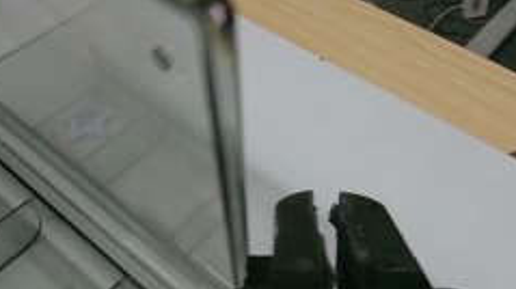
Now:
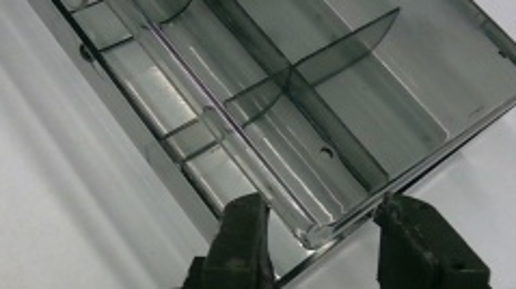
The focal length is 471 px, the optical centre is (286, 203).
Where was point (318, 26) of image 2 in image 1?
out of view
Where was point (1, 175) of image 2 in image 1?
out of view
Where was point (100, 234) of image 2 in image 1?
out of view
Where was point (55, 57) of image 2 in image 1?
out of view
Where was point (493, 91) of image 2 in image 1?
out of view
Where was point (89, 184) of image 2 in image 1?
out of view
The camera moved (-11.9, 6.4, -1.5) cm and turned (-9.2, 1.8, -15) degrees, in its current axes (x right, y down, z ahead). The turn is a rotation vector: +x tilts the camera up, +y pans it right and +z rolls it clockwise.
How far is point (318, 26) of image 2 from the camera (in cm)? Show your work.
Match in image 1: out of view, so can't triangulate
Depth by eye ~ 21.7 cm
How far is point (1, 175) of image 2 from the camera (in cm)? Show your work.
Match in image 1: out of view, so can't triangulate
Depth by eye ~ 16.4 cm
